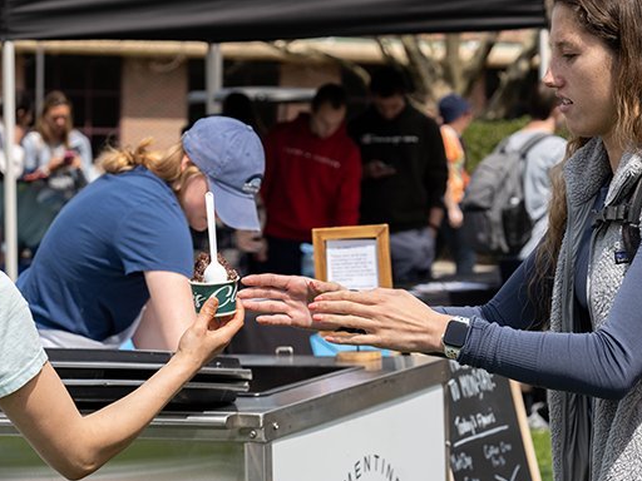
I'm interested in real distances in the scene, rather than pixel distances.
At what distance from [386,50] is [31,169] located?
14.5 metres

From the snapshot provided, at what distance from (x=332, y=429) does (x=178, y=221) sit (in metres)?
0.84

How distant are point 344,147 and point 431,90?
622 inches

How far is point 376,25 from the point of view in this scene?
7121 mm

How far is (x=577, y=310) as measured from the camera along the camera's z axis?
2665mm

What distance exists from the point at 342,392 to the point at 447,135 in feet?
28.1

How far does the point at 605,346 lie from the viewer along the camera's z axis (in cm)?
243

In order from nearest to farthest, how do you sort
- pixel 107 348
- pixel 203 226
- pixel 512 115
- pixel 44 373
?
pixel 44 373 < pixel 107 348 < pixel 203 226 < pixel 512 115

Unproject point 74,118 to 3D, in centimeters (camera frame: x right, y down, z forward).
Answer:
(-516, -256, 3095)

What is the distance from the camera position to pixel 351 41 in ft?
105

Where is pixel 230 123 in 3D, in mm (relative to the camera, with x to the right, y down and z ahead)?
(-253, -326, 4118)

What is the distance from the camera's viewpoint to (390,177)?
941 cm

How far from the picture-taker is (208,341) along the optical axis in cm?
261

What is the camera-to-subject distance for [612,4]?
101 inches

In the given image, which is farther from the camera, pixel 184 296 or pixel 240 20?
pixel 240 20

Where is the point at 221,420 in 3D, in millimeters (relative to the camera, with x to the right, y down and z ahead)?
(-212, 382, 3149)

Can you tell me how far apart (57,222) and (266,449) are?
129 cm

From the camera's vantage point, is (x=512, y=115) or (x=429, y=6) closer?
(x=429, y=6)

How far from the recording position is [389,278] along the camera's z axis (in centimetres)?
461

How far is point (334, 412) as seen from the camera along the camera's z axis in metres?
3.51

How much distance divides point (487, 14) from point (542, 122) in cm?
204

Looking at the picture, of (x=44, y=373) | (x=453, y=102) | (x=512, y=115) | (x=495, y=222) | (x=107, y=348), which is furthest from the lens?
(x=512, y=115)

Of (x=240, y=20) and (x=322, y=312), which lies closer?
(x=322, y=312)
